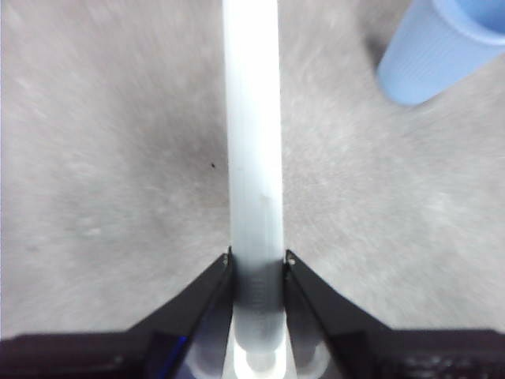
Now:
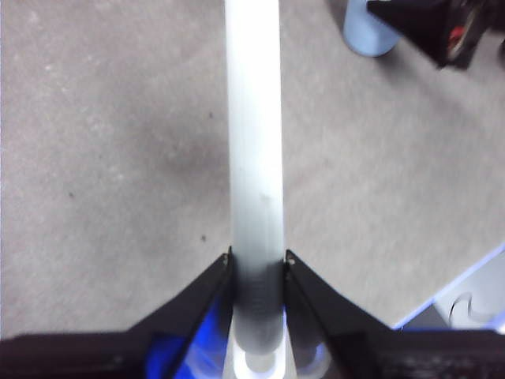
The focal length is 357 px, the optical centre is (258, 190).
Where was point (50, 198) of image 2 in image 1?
[4, 248]
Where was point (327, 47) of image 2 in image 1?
[357, 96]
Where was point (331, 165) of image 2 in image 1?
[349, 240]
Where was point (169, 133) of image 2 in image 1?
[161, 180]
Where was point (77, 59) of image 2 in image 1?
[61, 76]
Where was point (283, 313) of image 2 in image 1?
moved
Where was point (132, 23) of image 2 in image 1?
[133, 40]
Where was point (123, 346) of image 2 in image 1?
on the gripper
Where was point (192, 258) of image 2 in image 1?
hidden
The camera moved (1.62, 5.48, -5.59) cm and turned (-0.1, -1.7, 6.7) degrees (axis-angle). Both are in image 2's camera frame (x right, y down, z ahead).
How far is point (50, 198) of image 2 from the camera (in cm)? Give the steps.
Match in image 1: (4, 248)
Lens distortion: small
Corrected for the turn = (4, 248) rotated by (0.1, 1.7, -6.7) degrees = (28, 274)
Parallax in y = 274 - 198 = 76 px
Pixels from centre = 274 - 190 = 84 px
Depth = (focal length · move down - pixels from centre · move ahead) / parallax = (357 · 5.48 - 84 · (-5.59)) / 76 = (1956.36 - (-469.56)) / 76 = 2425.92 / 76 = 31.9 cm
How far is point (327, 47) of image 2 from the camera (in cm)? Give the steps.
Match in image 1: (357, 96)
Lens distortion: small
Corrected for the turn = (357, 96) rotated by (0.1, 1.7, -6.7) degrees = (357, 83)
Parallax in y = 83 - 47 = 36 px
Pixels from centre = 83 - 190 = -107 px
Depth = (focal length · move down - pixels from centre · move ahead) / parallax = (357 · 5.48 - (-107) · (-5.59)) / 36 = (1956.36 - 598.13) / 36 = 1358.23 / 36 = 37.7 cm
